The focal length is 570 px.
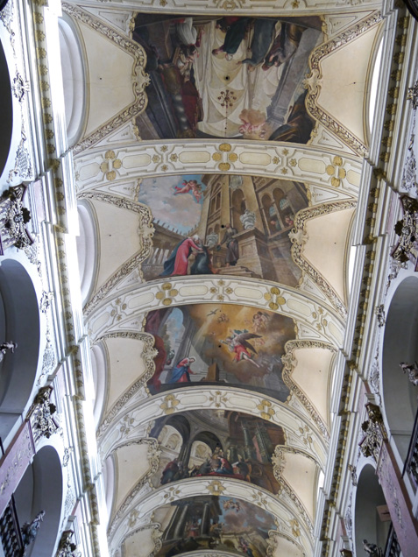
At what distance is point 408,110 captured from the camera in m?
9.52

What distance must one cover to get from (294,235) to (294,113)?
3.47 meters

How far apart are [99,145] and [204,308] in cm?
678

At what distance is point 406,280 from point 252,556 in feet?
60.9

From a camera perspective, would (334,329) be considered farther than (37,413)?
Yes

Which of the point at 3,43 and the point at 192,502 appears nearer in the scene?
the point at 3,43

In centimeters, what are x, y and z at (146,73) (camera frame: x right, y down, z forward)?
(-139, -460, 1265)

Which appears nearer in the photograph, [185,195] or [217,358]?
[185,195]

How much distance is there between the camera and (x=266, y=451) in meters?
20.6

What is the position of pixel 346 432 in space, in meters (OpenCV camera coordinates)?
(3.29, 3.68, 13.60)

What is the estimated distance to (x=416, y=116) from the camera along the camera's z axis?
908 cm

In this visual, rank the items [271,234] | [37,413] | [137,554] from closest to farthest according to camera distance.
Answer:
[37,413]
[271,234]
[137,554]

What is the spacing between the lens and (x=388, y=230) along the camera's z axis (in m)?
10.7

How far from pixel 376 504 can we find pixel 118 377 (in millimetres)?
8768

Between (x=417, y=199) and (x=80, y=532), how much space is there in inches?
445

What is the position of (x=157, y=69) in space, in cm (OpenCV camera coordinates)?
(-115, -467, 1261)

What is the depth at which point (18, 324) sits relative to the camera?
11.2 m

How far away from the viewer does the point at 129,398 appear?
60.5 ft

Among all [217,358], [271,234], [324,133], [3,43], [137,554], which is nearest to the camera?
[3,43]

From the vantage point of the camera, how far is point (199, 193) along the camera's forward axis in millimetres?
15300

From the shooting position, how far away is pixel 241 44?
12.3 metres

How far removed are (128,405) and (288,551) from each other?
30.8 feet

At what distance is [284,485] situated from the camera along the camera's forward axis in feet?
67.1
